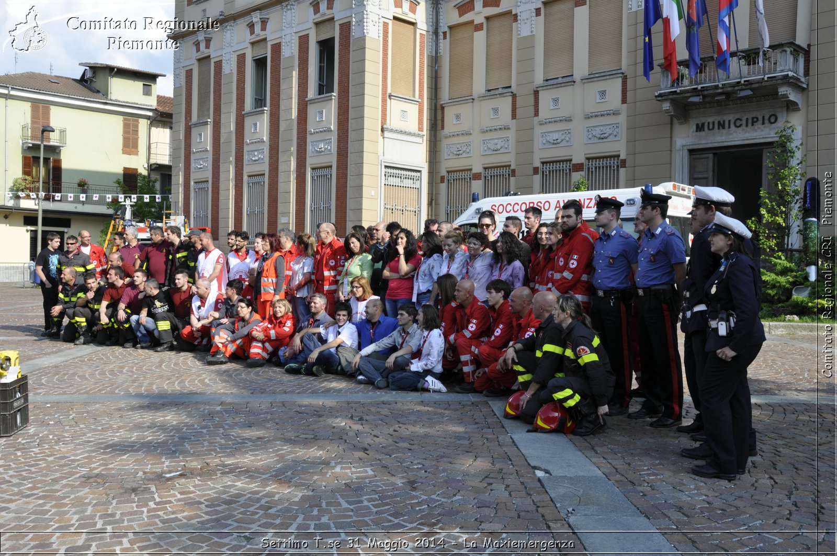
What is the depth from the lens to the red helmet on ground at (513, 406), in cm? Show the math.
Edge pixels: (516, 391), (510, 418)
Actual size across the line of sight ≈ 27.9 cm
Size in the image = sqrt((516 - 510)^2 + (418 - 391)^2) = 28 px
Focal length ≈ 730 px
Distance = focal length * actual size / size in the image = 730 * 27.9 / 28 = 727.4 cm
